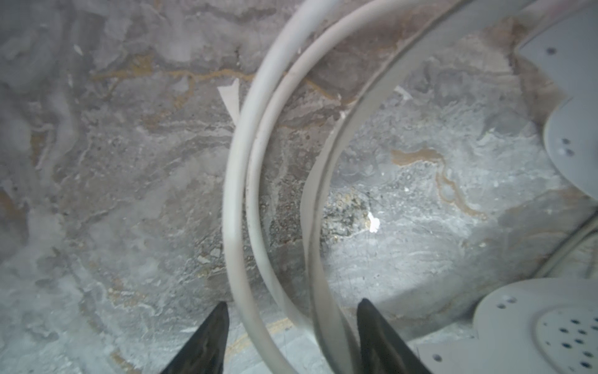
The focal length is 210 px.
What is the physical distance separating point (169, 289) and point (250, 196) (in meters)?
0.061

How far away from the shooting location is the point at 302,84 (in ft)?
0.323

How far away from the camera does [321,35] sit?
0.314 ft

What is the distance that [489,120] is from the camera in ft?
0.378

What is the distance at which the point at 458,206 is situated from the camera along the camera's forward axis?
0.399 ft

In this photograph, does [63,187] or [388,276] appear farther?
[388,276]

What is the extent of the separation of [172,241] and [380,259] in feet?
0.368

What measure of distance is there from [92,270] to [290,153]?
4.26 inches

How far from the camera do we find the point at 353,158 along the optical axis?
4.25 inches

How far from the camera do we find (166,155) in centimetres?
9.6

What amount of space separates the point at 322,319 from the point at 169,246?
7.9 centimetres

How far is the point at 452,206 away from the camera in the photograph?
0.121 metres

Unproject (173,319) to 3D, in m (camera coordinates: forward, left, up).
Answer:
(0.110, 0.062, -0.062)

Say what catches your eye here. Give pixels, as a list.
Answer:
- white headband (318, 194)

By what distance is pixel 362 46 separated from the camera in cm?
9.9

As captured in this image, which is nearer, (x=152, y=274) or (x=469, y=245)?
(x=152, y=274)

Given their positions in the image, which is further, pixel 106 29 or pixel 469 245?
pixel 469 245

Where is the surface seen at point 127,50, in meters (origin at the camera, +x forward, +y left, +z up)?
(0.087, 0.068, 0.055)
